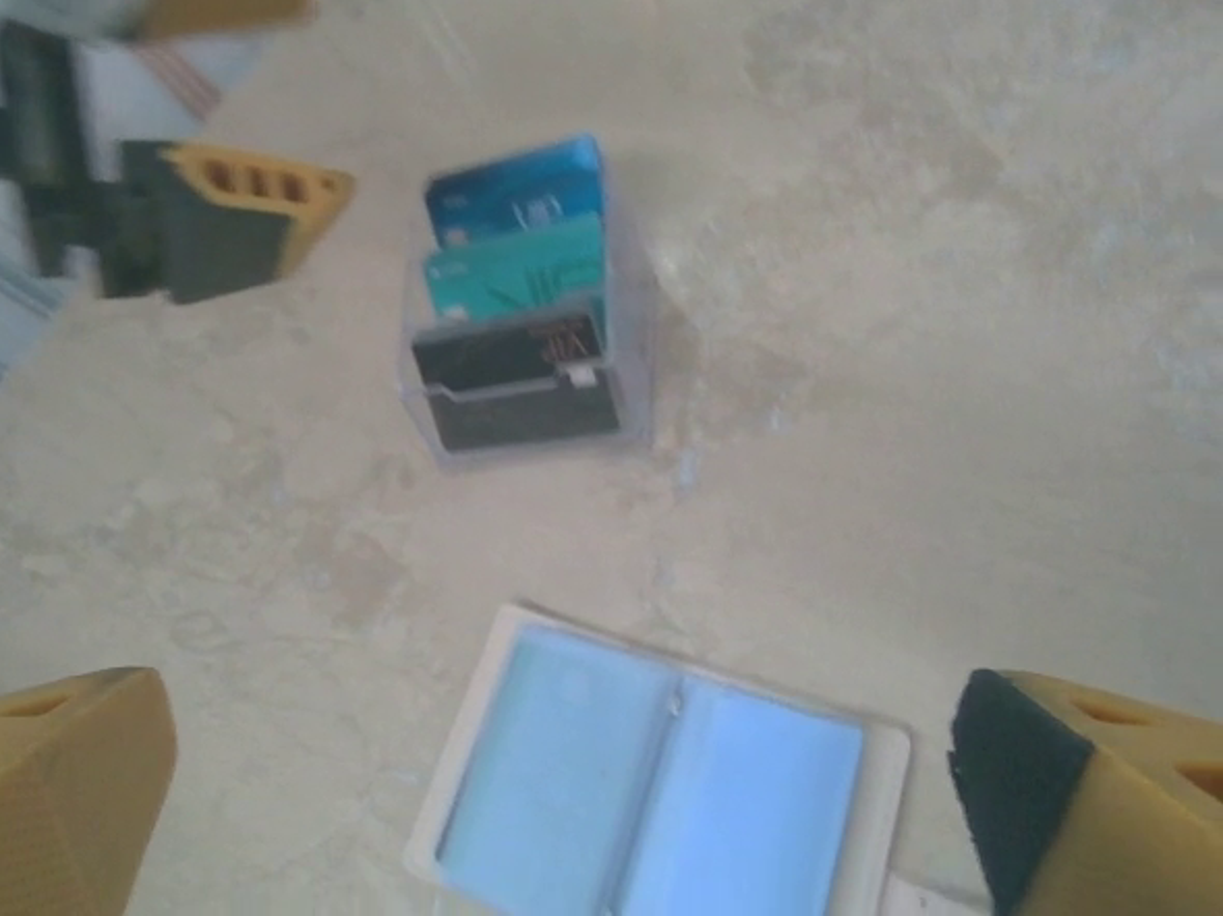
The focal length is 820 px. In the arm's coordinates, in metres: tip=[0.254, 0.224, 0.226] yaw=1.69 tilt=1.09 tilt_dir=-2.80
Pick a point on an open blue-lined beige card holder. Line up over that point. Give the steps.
Open blue-lined beige card holder: pixel (668, 771)
Spot straight below the gripper: (827, 857)
Error right in the image: about -0.049 m
Error up in the image: about 0.028 m
Image right, in the arm's axes = (cos(yaw), sin(yaw)) = (cos(1.69), sin(1.69)) = (-0.119, 0.993)
Image up, in the arm's axes = (-sin(yaw), cos(yaw)) = (-0.993, -0.119)
Move = error right * image right + error up * image up = -0.049 * (-0.119, 0.993) + 0.028 * (-0.993, -0.119) = (-0.022, -0.052) m
Goal = tip + move = (0.254, 0.224) + (-0.022, -0.052) = (0.232, 0.172) m
Distance to move = sqrt((-0.022)^2 + (-0.052)^2) = 0.056 m
Lined up to begin with (within 0.02 m)? 0.056 >= 0.02, so no
